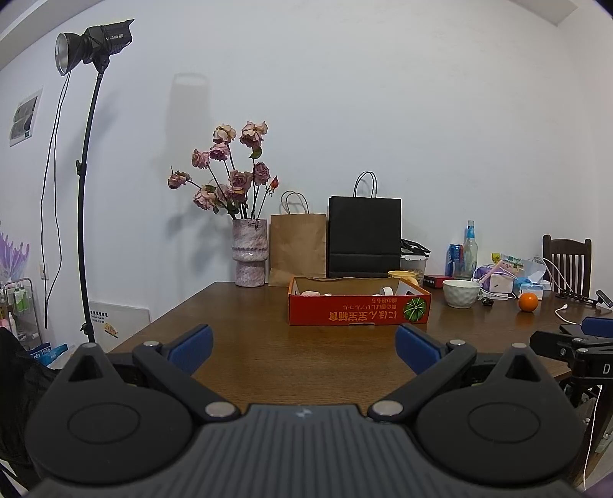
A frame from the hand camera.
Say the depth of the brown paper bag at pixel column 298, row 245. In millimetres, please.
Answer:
Roughly 1035 millimetres.
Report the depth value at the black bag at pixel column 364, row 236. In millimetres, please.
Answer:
About 980 millimetres from the camera.
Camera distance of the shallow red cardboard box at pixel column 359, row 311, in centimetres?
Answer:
Roughly 61.7 centimetres from the viewpoint.
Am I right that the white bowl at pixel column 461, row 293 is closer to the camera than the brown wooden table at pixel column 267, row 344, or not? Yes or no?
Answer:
No
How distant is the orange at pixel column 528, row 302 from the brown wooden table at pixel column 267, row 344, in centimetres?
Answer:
approx 72.6 centimetres
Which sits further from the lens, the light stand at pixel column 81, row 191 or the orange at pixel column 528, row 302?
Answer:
I'd go with the light stand.
